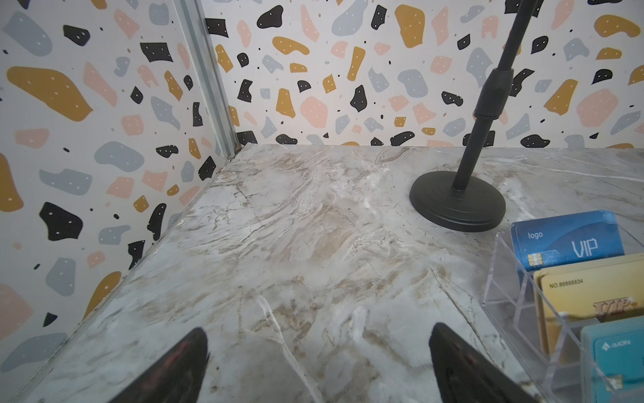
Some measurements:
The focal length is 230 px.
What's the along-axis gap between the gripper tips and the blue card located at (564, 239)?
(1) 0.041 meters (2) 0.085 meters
(2)
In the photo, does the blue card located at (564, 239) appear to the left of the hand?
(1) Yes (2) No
(2)
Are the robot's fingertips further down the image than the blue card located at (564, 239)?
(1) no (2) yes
(2)
